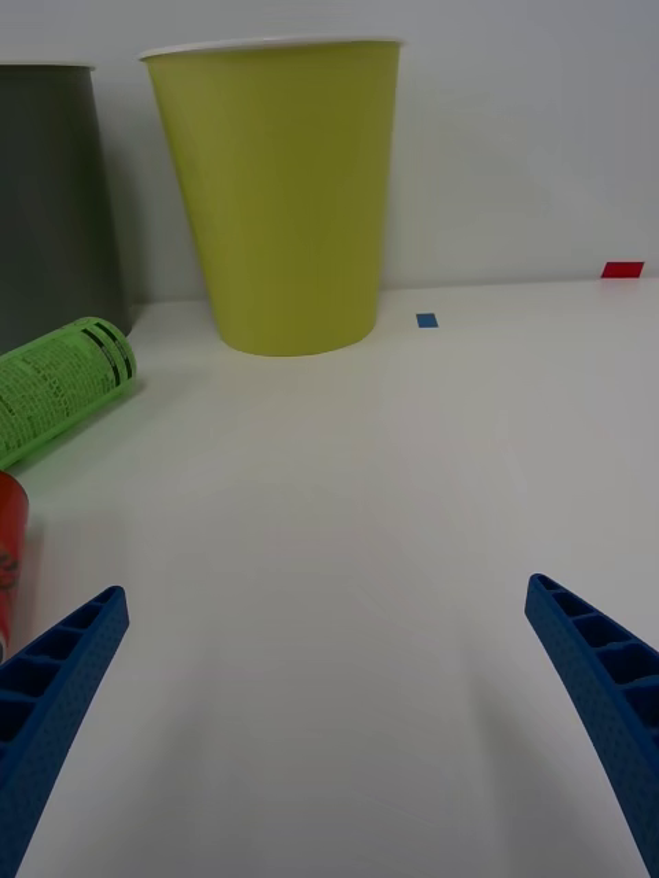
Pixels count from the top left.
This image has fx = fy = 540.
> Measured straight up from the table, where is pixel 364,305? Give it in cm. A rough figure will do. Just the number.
3
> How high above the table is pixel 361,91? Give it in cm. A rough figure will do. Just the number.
20
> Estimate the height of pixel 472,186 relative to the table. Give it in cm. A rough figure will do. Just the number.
11
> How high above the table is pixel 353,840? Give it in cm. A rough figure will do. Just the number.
0
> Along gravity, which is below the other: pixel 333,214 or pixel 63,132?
pixel 333,214
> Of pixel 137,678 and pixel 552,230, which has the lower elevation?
pixel 137,678
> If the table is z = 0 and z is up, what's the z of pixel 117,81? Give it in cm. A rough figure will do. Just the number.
22
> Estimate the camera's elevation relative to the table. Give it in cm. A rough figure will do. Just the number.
20
